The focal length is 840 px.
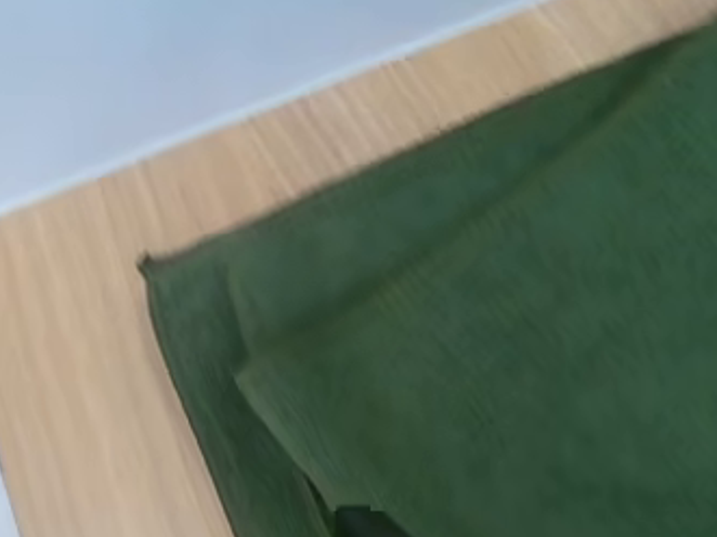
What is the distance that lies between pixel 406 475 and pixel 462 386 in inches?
1.10

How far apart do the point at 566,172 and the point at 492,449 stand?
78 millimetres

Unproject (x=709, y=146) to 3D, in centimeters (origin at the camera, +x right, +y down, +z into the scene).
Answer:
(9.1, -3.1, 23.6)

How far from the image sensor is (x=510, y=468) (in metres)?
0.21

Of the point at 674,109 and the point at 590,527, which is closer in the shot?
the point at 590,527

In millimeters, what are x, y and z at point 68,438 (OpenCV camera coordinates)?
(-82, 48, 228)

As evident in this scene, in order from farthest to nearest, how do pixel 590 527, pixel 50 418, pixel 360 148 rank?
1. pixel 360 148
2. pixel 50 418
3. pixel 590 527

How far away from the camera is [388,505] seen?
0.662ft

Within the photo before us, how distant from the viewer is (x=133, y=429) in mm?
228

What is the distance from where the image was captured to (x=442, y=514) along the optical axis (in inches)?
8.04

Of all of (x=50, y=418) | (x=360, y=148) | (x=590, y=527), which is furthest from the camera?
(x=360, y=148)

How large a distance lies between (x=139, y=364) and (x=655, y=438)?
13.7cm

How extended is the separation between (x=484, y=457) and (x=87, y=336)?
0.12 metres

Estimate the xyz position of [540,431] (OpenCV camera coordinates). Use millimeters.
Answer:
(45, 41, 215)

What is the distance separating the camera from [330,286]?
0.23 metres

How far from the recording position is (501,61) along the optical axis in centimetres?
26.4

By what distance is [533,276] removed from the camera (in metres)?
0.23

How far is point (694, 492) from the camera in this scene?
20.9cm

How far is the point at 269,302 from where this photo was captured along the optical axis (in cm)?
22.2

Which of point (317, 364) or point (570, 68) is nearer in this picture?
point (317, 364)

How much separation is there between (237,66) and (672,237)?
0.12m

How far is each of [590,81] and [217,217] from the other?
113mm

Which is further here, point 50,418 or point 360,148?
point 360,148
